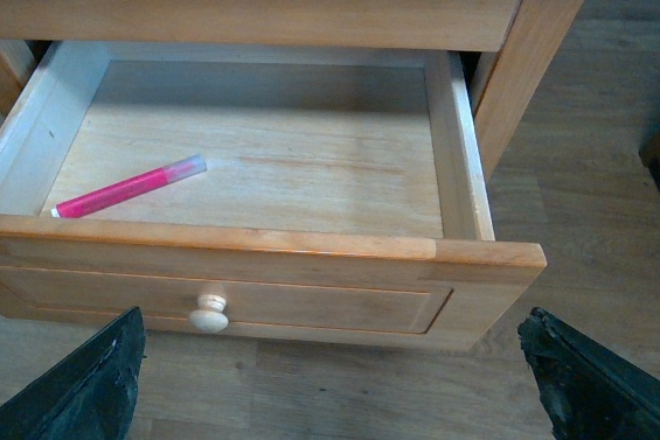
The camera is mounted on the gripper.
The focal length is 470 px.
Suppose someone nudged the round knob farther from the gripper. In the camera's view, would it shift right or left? left
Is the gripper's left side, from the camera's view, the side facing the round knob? yes
